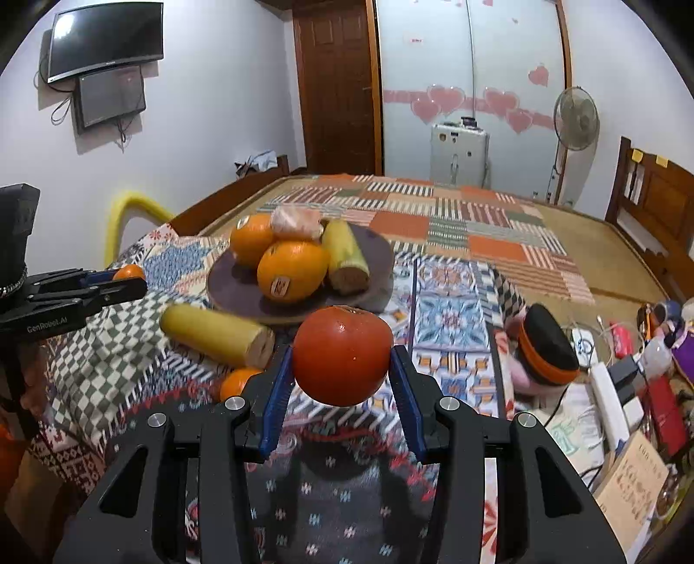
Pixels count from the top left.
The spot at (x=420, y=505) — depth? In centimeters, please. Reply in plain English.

Along the camera's viewing axis, the spot at (x=420, y=505) is 10.6 cm out.

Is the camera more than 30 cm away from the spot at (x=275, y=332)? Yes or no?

No

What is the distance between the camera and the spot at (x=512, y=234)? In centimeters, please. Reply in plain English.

Seen from the camera, the spot at (x=512, y=234) lies at a depth of 73.5 cm.

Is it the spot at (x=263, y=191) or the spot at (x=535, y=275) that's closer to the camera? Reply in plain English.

Out of the spot at (x=263, y=191) and the spot at (x=535, y=275), closest to the camera is the spot at (x=535, y=275).

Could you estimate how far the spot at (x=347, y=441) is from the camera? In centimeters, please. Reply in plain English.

The scene depth at the spot at (x=347, y=441) is 14.4 cm.

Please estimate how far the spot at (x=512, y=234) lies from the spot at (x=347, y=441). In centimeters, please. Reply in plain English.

The segment joining the spot at (x=512, y=234) and the spot at (x=347, y=441) has a length of 85.9 cm.

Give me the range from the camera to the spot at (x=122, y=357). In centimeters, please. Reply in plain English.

Measured from the camera, the spot at (x=122, y=357) is 19.7 cm away.

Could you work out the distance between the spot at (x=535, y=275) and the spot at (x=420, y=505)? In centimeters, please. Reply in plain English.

A string stretched from the spot at (x=535, y=275) to the spot at (x=420, y=505) would measure 66.6 cm.

